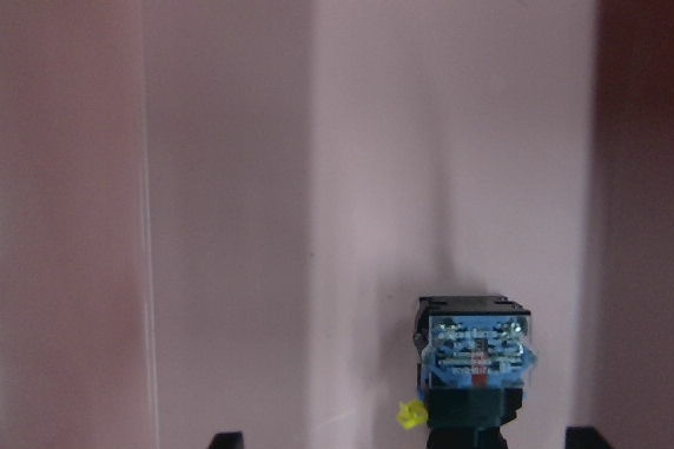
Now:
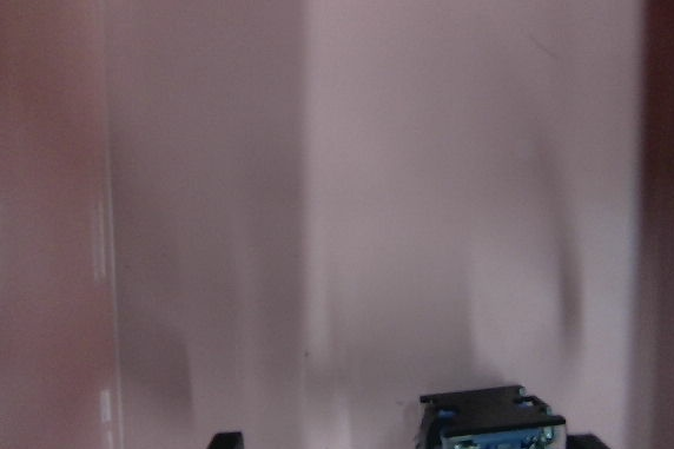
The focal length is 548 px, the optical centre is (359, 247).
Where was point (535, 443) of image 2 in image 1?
[505, 329]
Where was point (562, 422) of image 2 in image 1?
[527, 313]
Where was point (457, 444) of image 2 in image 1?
[441, 323]
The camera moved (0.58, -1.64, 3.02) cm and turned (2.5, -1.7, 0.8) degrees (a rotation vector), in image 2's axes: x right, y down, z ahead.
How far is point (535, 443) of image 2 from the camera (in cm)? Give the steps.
Same point in image 1: (505, 329)
Lens distortion: small
With the camera's turn undone = (505, 329) rotated by (-2.5, 1.7, -0.8) degrees = (525, 352)
Parallax in y = 352 − 443 = -91 px
Pixels from centre = 352 − 247 = 105 px
Depth = (focal length × move down − pixels from centre × move ahead) / parallax = (548 × (-1.64) − 105 × 3.02) / (-91) = (-898.72 − 317.1) / (-91) = -1215.82 / (-91) = 13.4 cm
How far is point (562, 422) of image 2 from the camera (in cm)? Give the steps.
Same point in image 1: (527, 313)
Lens distortion: small
With the camera's turn undone = (527, 313) rotated by (-2.5, 1.7, -0.8) degrees = (547, 336)
Parallax in y = 336 − 422 = -86 px
Pixels from centre = 336 − 247 = 89 px
Depth = (focal length × move down − pixels from centre × move ahead) / parallax = (548 × (-1.64) − 89 × 3.02) / (-86) = (-898.72 − 268.78) / (-86) = -1167.5 / (-86) = 13.6 cm
